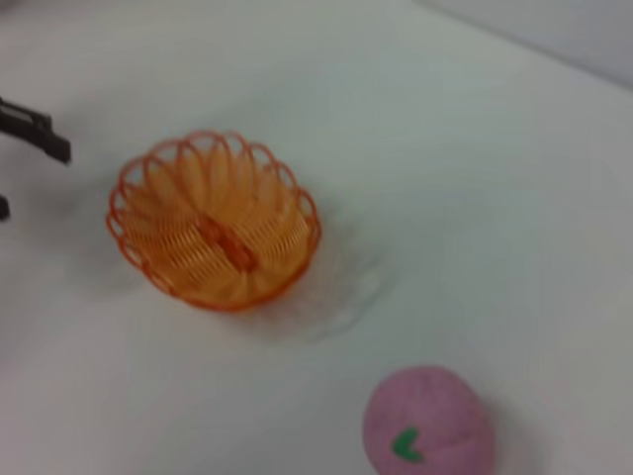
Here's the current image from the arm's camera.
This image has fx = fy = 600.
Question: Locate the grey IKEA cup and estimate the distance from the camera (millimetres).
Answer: I can't see the grey IKEA cup here.

Question: Do you have the peach in sight? Return a boolean.
Answer: true

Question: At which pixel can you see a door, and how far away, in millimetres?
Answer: I don't see any door in this image.

Question: dist the basket at (169, 268) to the surface at (599, 195)? Use a full sentence.
Answer: The distance separating the basket at (169, 268) and the surface at (599, 195) is roughly 297 mm.

